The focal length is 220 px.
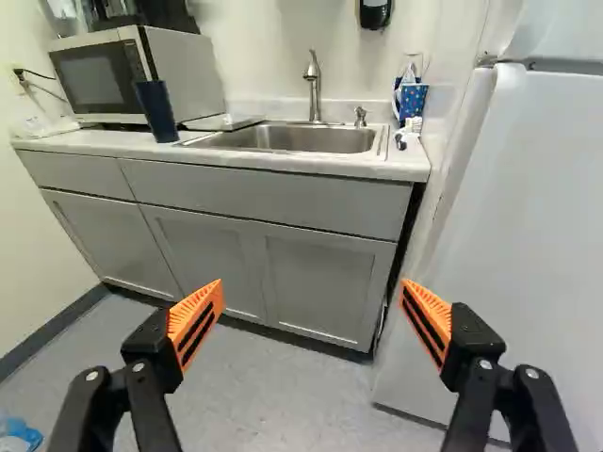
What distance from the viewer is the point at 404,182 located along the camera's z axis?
1.647ft

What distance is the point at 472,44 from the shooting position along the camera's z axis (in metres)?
0.318

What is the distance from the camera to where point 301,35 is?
0.878 metres

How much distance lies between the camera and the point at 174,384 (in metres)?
0.117

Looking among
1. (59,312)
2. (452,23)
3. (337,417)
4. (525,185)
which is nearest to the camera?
(525,185)

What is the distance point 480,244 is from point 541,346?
0.951ft

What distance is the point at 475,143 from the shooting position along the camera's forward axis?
293 millimetres

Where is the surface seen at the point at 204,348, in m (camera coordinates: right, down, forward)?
(-0.443, 0.474, 0.921)

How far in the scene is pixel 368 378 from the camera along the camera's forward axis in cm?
83.1

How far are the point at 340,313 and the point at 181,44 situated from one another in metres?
1.136

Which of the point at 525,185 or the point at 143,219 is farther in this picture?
the point at 143,219

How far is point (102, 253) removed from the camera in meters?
1.040

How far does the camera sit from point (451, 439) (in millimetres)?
77

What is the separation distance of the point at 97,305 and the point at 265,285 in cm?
95.9

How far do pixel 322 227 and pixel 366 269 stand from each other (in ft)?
0.605

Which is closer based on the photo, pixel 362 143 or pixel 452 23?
pixel 452 23

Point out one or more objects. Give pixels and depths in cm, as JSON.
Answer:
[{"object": "cabinets", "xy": [208, 255], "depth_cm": 81.1}, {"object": "microwave", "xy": [137, 76], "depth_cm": 71.8}, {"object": "counter", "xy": [89, 141], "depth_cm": 75.2}, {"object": "cup", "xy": [157, 113], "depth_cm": 64.1}]

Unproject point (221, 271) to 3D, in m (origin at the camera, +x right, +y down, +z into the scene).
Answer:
(-0.337, 0.138, 0.838)
